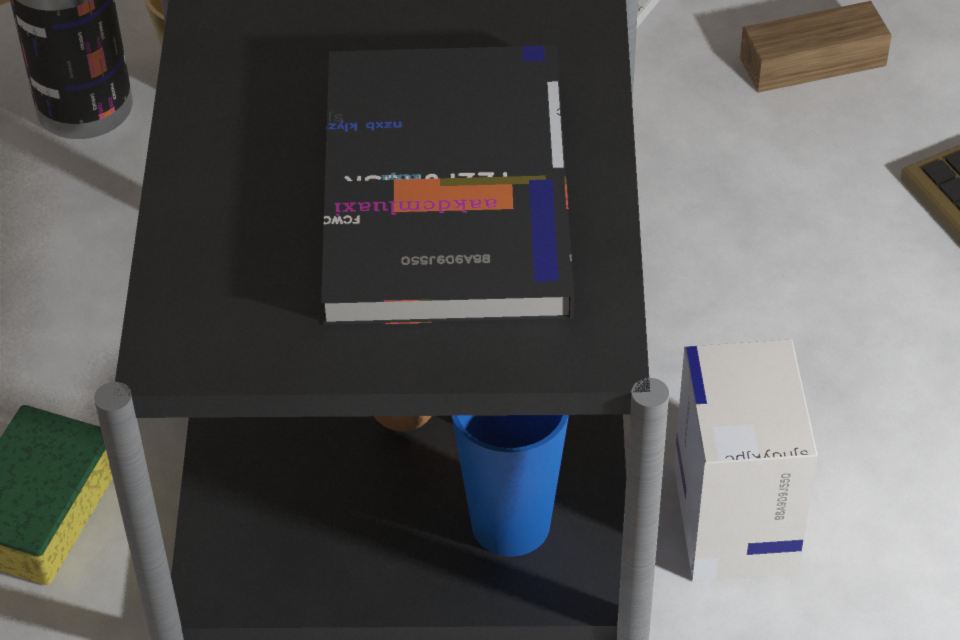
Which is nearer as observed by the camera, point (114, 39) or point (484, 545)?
point (484, 545)

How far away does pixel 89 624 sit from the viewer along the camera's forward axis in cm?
128.5

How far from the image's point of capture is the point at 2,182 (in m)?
1.520

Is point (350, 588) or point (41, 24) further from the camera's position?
point (41, 24)

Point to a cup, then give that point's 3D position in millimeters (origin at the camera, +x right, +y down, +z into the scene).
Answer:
(510,477), at (17, 87, 1219)

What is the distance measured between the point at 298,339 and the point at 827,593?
37.2cm

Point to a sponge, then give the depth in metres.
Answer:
(47, 489), 1.303 metres

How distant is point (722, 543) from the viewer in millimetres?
1270

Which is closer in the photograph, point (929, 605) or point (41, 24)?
point (929, 605)

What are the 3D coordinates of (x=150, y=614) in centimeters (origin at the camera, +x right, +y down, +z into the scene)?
(-18.5, 16.5, 123.5)

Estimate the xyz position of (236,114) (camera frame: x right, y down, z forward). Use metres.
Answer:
(-0.136, -0.115, 1.230)

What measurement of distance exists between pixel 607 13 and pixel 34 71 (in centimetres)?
44.3

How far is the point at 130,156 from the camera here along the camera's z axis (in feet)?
5.035

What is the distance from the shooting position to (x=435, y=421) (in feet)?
4.449

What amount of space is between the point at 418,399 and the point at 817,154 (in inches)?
20.62

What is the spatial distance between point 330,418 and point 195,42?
24.9 centimetres

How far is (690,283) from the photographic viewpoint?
4.759 ft

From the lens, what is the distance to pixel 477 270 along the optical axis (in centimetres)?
112.6

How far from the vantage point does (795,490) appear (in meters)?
1.235
